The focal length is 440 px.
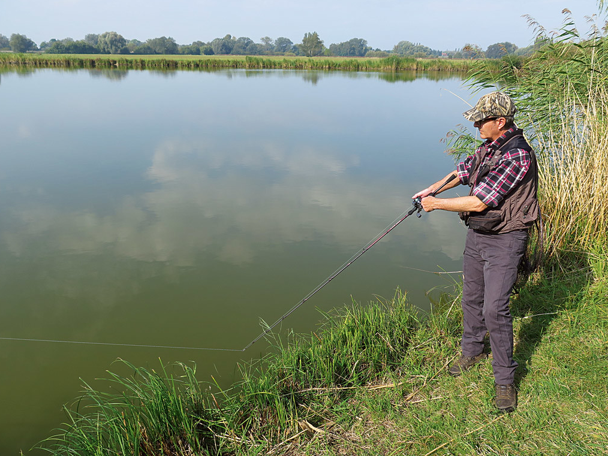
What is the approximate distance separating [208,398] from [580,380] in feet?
8.09

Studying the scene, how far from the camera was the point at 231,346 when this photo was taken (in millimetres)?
4044

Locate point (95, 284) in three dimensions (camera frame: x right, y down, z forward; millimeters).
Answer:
(-2395, 648, 5018)

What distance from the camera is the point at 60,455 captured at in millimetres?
2550

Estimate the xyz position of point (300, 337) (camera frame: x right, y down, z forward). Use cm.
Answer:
(-4, 103, 412)

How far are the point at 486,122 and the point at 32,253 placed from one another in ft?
18.4

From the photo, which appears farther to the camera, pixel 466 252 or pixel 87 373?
pixel 87 373

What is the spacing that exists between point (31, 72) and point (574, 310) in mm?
41872

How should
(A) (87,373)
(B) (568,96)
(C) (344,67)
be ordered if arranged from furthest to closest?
(C) (344,67)
(B) (568,96)
(A) (87,373)

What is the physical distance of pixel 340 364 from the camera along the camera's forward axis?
320 centimetres

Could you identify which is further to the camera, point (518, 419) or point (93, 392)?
point (93, 392)

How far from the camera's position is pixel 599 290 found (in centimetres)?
368

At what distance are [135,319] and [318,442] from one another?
8.51 ft

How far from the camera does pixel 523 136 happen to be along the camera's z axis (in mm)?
2809

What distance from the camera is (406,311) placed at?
3846 mm

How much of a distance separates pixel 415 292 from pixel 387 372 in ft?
6.33

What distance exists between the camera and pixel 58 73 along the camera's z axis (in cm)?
3479

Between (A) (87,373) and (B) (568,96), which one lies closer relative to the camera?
(A) (87,373)

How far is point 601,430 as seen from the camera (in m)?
2.44

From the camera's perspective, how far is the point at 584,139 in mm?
4740

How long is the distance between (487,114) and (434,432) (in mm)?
1958

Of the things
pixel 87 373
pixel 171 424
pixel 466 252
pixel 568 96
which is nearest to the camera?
pixel 171 424

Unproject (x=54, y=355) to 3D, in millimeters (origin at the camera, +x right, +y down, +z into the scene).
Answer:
(-2229, 1135, 3896)
